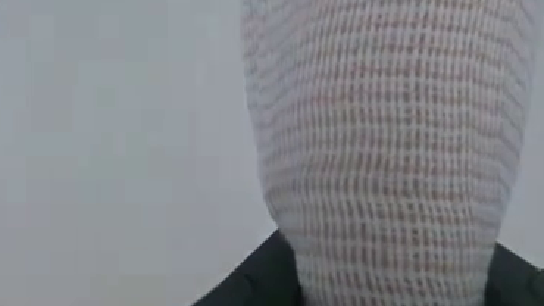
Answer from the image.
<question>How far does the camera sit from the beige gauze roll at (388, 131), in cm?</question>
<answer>6.9</answer>
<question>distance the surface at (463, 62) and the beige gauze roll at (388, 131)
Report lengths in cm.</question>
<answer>1.6</answer>
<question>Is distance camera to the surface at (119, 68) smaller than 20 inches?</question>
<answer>yes</answer>
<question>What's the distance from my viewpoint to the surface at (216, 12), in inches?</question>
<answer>12.4</answer>
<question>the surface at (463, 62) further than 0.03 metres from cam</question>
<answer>yes</answer>
